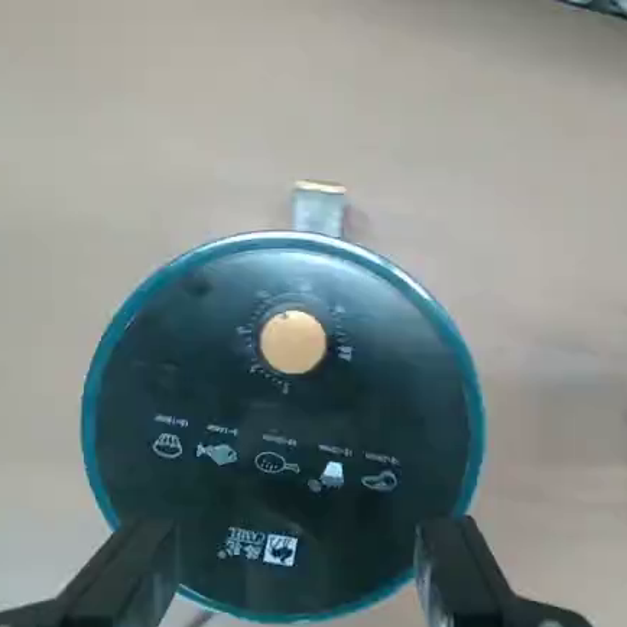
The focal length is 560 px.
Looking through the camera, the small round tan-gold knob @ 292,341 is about 26 centimeters away.
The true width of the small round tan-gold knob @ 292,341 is 3 centimeters.
